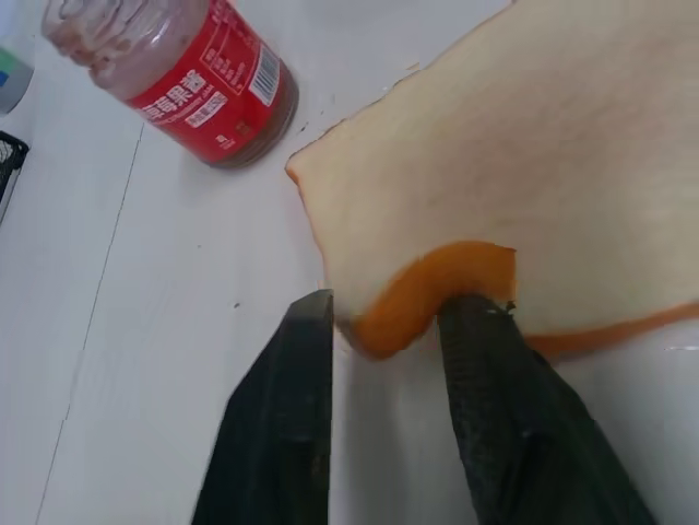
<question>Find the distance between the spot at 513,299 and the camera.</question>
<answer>The depth is 3.8 inches.</answer>
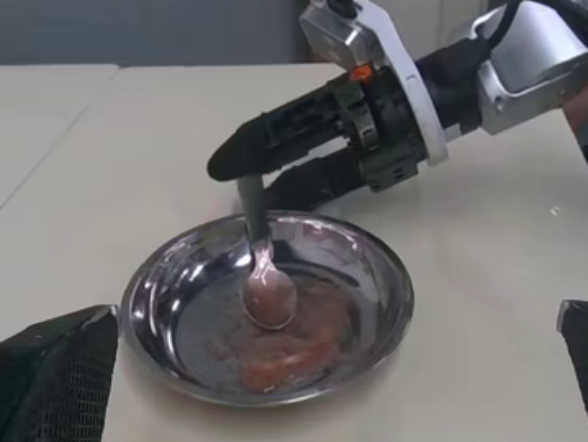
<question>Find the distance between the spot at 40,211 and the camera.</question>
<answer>The depth is 16.8 inches.</answer>
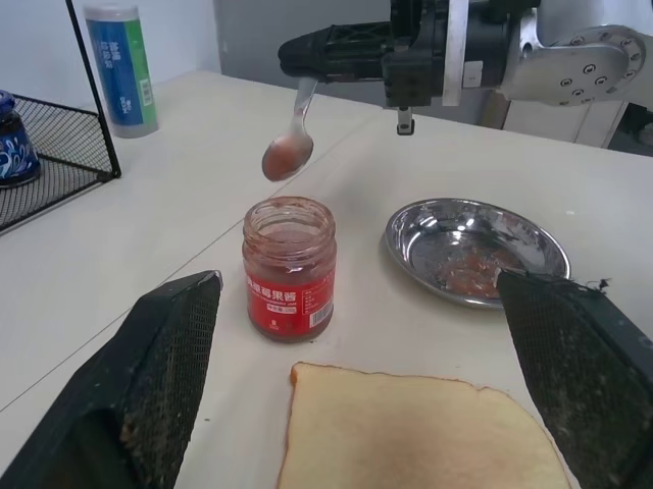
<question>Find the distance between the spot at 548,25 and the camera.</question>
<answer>The depth is 7.9 inches.</answer>
